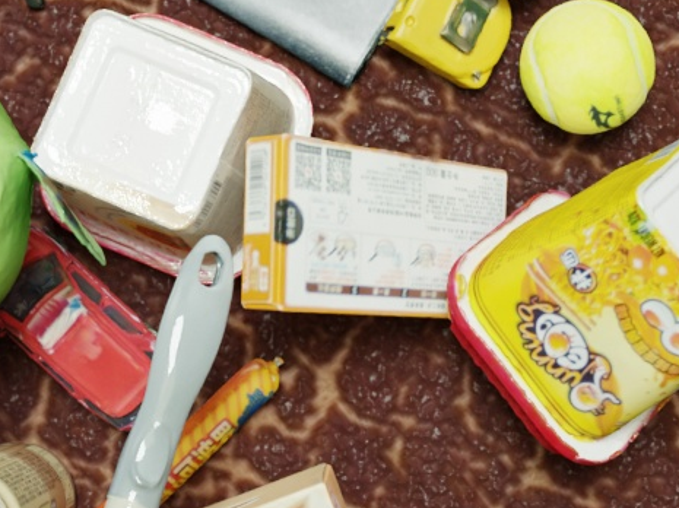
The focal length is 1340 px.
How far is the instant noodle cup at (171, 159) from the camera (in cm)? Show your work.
Edge pixels: (80, 31), (310, 133)
Actual span ≈ 11.6 cm
Span in pixels = √((310 − 80)² + (133 − 31)²) = 252 px
Distance from the camera = focal length × actual span / span in pixels = 1340 × 11.6 / 252 = 61.7 cm
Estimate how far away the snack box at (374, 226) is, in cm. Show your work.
Edge pixels: (243, 216), (506, 216)
Actual span ≈ 12.1 cm
Span in pixels = 506 − 243 = 263 px
Distance from the camera = focal length × actual span / span in pixels = 1340 × 12.1 / 263 = 61.7 cm
